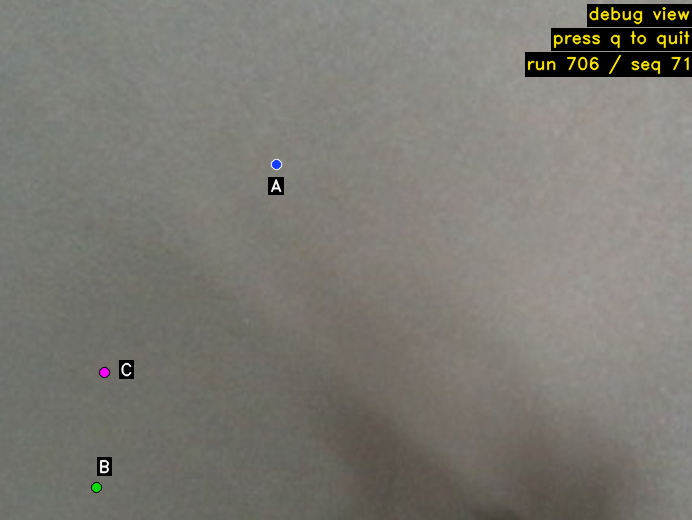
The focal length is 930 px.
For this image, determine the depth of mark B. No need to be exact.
approx. 160 mm

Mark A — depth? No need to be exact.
approx. 146 mm

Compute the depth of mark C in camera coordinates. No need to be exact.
approx. 157 mm

